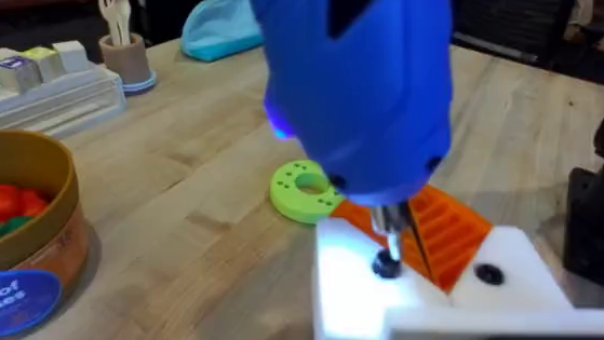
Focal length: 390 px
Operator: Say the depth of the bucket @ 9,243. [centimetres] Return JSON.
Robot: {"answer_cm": 22.9}
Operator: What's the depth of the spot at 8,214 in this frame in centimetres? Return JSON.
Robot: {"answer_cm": 28.9}
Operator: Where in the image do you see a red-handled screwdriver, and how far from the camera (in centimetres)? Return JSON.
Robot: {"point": null, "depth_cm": null}
